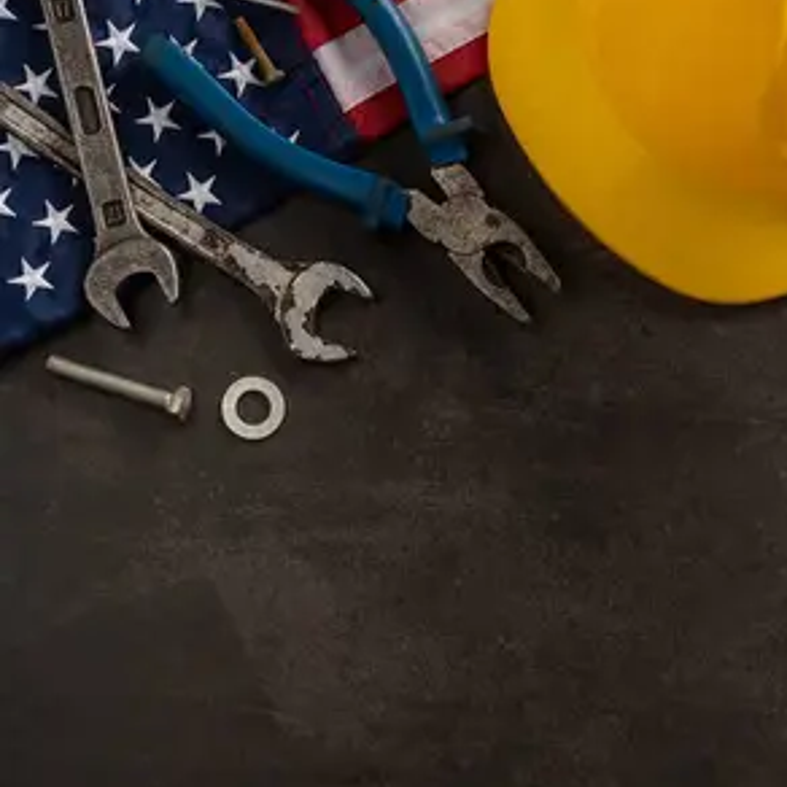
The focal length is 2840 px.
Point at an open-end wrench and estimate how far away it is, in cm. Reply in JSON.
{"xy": [90, 117], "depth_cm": 108.6}
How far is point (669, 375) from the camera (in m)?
1.110
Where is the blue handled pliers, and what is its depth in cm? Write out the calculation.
Position in the image: (349, 181)
Endpoints: (154, 36), (553, 289)
Apparent span = sqrt((553 - 154)^2 + (289 - 36)^2) = 472 px
Actual span ≈ 18.0 cm
Depth = focal length * actual span / apparent span = 2840 * 18.0 / 472 = 108.3 cm
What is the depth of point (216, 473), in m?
1.107
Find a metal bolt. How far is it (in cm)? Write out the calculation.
Position in the image: (122, 386)
Endpoints: (47, 362), (190, 408)
Apparent span = sqrt((190 - 47)^2 + (408 - 362)^2) = 150 px
Actual span ≈ 5.8 cm
Depth = focal length * actual span / apparent span = 2840 * 5.8 / 150 = 109.8 cm
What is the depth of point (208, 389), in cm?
110.6
